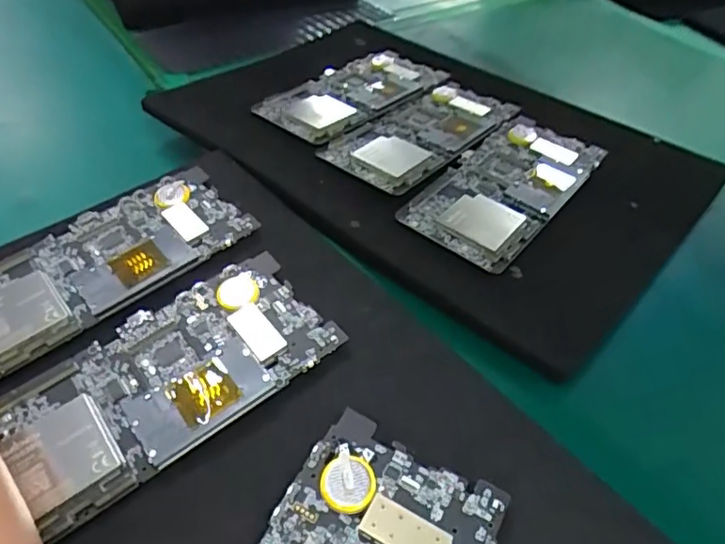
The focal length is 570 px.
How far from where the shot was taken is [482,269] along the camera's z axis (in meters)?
0.316

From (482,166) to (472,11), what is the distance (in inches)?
8.28

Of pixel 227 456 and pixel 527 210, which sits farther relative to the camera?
pixel 527 210

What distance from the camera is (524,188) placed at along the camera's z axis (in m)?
0.355

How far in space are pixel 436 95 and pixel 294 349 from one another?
25.5 centimetres

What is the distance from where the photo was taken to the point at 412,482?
0.211 meters

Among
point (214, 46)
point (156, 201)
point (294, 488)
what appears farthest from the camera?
point (214, 46)

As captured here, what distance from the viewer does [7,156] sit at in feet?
2.267

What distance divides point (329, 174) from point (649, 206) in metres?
0.200

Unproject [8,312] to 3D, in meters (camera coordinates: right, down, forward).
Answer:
(-0.171, 0.019, 0.265)

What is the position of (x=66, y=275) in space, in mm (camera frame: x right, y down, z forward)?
(-152, 2, 283)

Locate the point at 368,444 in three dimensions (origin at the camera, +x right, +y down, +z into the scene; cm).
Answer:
(0.2, 6.7, 22.0)

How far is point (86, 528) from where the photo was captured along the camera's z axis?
208 millimetres

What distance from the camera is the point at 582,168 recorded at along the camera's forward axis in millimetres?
375

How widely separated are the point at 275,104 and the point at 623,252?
0.817 feet

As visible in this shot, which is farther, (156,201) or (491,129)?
(491,129)

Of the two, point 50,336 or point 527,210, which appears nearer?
point 50,336

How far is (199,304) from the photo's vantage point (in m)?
0.270

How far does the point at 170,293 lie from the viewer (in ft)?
0.891

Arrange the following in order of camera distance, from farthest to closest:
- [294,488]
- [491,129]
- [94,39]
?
[94,39] > [491,129] > [294,488]

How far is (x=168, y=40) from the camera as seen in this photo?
491 mm

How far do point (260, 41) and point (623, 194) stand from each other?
32.4 cm

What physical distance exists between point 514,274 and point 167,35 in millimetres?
374
